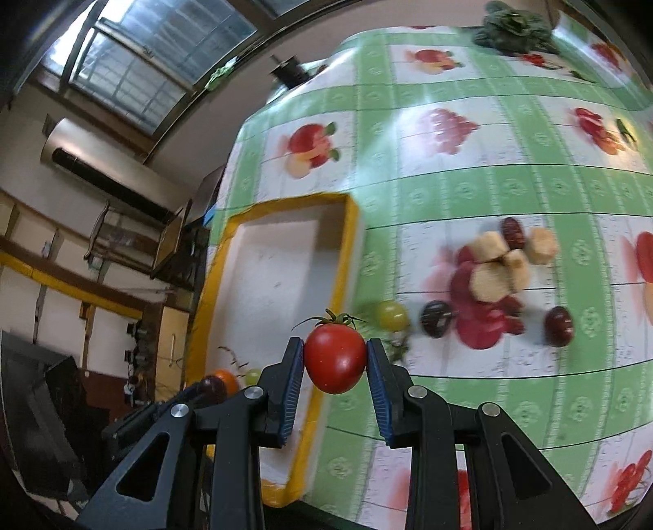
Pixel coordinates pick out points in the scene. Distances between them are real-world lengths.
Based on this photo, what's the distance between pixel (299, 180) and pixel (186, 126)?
It comes to 149.3 centimeters.
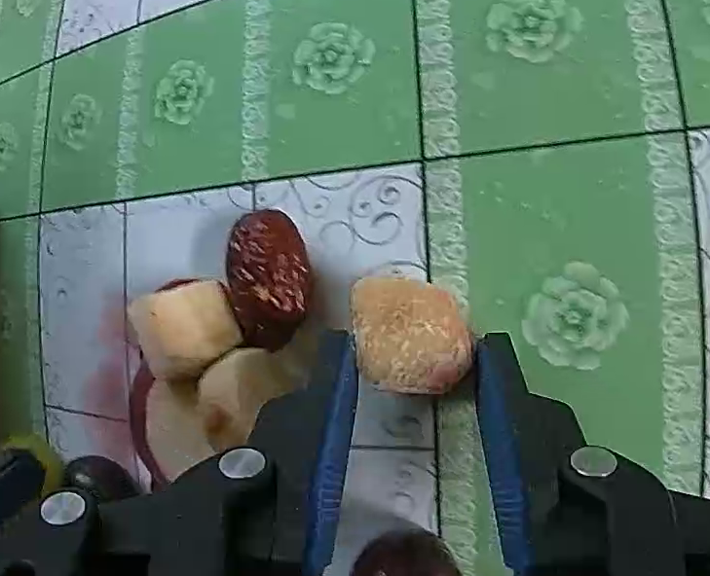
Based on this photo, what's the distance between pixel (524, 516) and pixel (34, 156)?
It comes to 20.2 centimeters.
